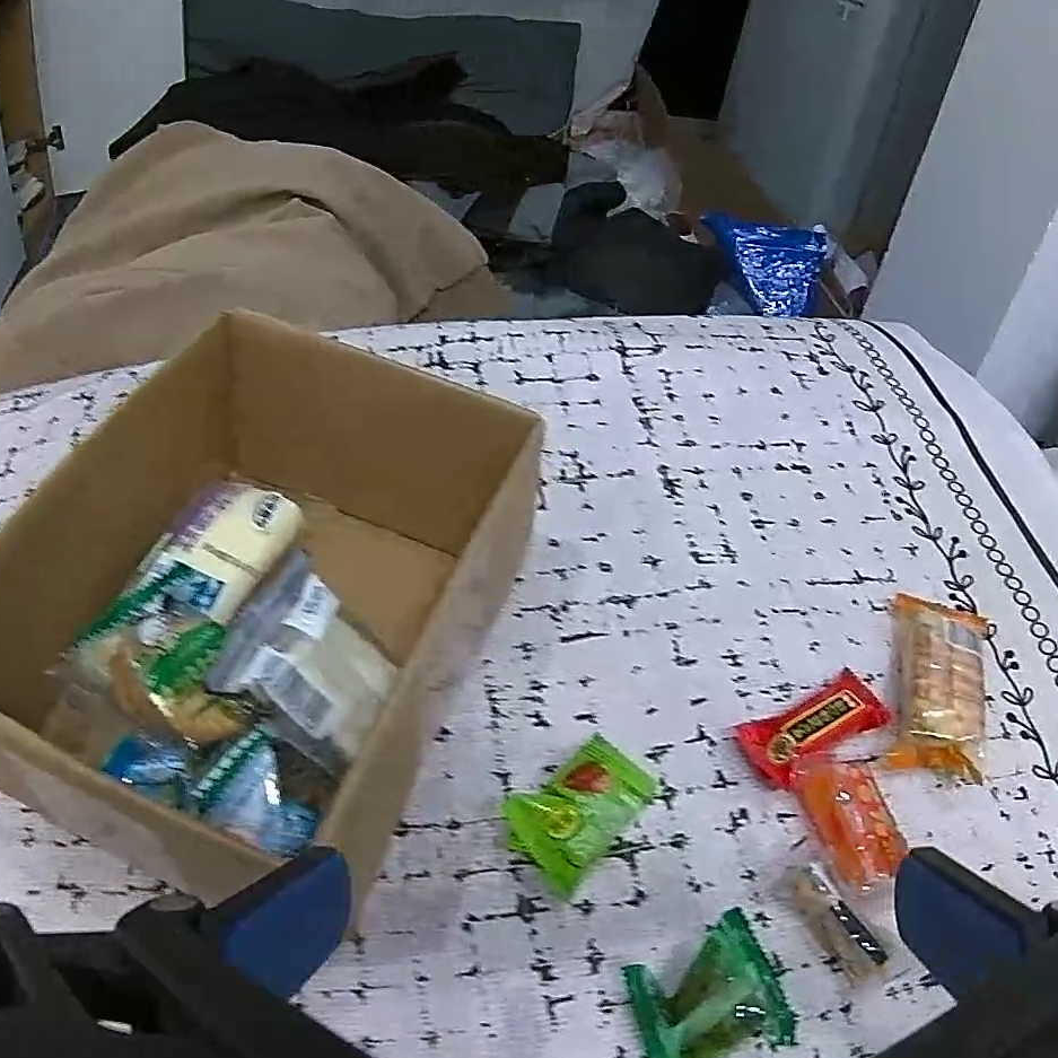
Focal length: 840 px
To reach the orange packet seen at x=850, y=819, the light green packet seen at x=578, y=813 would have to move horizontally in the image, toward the right.
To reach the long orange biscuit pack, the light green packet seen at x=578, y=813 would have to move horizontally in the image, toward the right.
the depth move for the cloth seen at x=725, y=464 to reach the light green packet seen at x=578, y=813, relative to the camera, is closer
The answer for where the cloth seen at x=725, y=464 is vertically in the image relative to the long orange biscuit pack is up.
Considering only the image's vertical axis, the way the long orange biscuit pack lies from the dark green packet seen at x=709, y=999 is up.
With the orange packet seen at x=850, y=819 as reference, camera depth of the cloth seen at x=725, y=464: farther.
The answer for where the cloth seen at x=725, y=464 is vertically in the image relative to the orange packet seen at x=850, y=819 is up.
